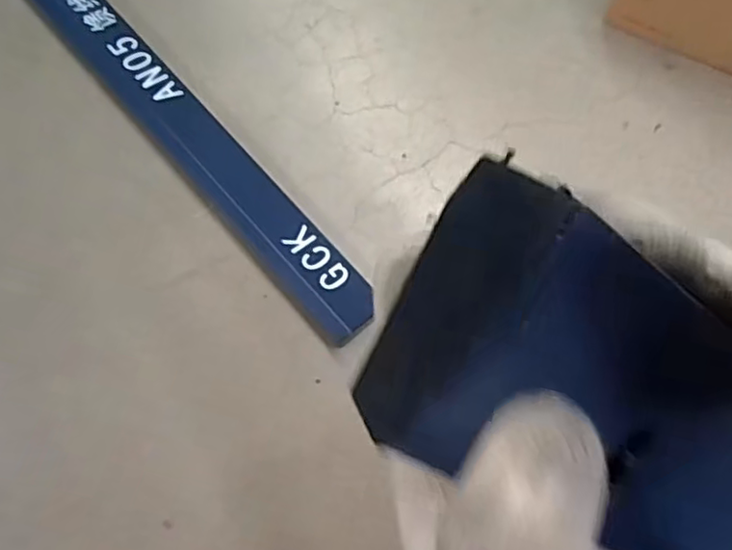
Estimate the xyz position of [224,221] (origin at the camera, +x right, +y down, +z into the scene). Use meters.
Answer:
(-0.145, -0.056, 0.653)

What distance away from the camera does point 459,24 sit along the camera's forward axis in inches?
28.16

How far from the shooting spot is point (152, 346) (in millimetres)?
630

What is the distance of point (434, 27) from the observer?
28.18 inches

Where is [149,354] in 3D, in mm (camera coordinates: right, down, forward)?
(-215, 78, 629)

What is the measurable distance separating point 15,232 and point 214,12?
0.32 m

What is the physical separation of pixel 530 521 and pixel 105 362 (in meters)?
0.58

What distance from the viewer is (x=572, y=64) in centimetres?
70.1

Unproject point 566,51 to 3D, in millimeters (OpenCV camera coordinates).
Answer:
(215, -242, 707)

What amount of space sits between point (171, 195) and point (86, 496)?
30.3cm

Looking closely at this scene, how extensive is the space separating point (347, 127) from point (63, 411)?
0.41 meters

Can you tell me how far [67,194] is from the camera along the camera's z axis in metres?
0.66

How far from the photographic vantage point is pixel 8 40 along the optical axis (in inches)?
27.12

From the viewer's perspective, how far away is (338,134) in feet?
2.25

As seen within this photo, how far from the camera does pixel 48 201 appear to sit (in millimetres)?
654

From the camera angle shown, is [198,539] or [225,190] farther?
[225,190]

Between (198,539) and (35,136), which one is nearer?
(198,539)

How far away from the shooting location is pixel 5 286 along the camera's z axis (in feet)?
2.09

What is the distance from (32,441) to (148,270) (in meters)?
0.20

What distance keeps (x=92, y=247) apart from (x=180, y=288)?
103 millimetres
